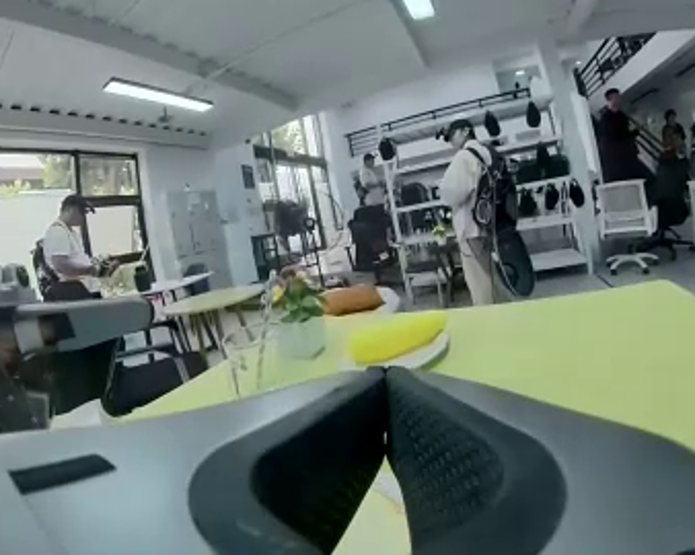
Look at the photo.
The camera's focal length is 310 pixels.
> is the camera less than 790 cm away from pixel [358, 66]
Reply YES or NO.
YES
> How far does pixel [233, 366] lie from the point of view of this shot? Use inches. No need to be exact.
Approximately 15 in.
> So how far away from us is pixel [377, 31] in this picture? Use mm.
I'd estimate 2515 mm.
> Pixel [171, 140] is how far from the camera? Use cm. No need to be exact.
The camera is 416 cm from pixel [171, 140].
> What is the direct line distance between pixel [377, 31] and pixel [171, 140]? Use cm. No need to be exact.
approx 344 cm
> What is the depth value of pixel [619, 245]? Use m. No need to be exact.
It's 2.67 m away.
